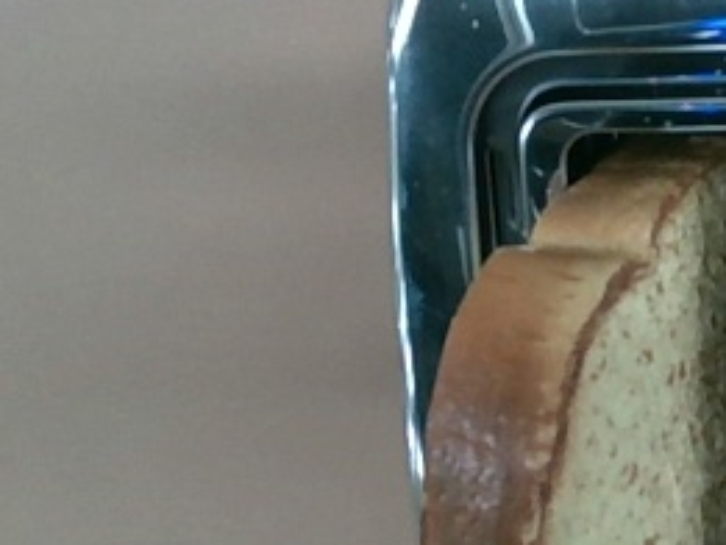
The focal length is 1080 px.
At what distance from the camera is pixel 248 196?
0.399 metres

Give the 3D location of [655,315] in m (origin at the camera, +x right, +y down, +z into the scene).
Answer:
(0.044, 0.007, 0.158)

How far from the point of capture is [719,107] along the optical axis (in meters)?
0.159

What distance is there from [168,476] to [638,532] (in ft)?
1.016

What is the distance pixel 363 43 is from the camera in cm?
36.8

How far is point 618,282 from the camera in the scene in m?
0.148

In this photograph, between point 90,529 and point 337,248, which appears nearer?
point 337,248

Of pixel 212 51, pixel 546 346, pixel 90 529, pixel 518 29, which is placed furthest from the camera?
pixel 90 529

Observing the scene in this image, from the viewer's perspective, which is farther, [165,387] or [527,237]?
[165,387]

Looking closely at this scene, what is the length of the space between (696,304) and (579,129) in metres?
0.035

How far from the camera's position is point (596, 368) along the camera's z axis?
5.71 inches

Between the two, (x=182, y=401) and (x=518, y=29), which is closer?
(x=518, y=29)

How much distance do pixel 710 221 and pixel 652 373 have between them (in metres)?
0.030

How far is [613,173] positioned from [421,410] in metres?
0.053

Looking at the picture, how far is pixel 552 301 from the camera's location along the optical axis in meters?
0.145

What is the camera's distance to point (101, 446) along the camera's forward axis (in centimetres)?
45.5

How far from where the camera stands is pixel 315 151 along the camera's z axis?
0.385 m

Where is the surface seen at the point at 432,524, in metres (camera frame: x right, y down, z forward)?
(0.010, 0.035, 0.154)

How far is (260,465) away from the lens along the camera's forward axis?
43.5cm

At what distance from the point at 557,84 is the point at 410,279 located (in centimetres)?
4.3

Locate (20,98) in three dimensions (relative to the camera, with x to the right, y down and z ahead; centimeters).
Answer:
(-12.1, -6.3, 41.5)

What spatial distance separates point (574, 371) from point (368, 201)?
248mm

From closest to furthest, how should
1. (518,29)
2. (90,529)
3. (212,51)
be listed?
(518,29) → (212,51) → (90,529)
